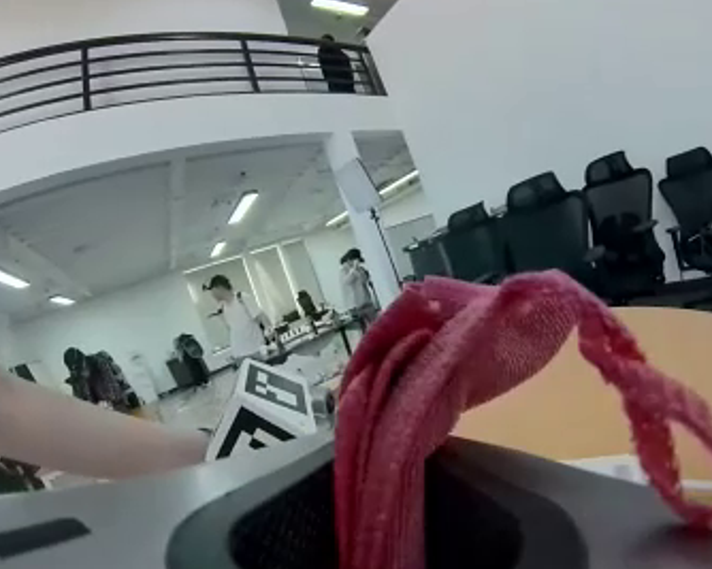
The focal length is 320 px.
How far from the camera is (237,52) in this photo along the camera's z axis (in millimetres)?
2872

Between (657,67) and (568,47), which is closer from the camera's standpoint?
(657,67)

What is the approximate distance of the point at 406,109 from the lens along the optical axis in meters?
3.483

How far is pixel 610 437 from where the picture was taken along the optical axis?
279 millimetres

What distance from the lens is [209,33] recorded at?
8.740 ft

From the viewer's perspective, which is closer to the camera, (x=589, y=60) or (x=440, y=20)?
(x=589, y=60)

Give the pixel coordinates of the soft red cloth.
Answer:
(457, 327)

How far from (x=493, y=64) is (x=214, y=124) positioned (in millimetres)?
2602

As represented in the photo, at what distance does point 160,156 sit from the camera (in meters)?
2.440

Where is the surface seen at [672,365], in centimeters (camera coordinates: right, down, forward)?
(43.9, 11.9, 32.7)

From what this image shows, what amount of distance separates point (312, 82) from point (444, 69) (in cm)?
152.8

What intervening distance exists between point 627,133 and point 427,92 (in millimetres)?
2094

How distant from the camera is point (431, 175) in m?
3.526

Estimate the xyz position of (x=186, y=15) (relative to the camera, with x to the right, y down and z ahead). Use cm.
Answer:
(-191.4, -289.8, 270.9)

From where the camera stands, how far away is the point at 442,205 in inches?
139.56

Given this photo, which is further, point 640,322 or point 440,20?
point 440,20

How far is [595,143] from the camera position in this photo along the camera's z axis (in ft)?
6.651

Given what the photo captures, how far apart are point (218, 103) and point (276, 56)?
1168 mm
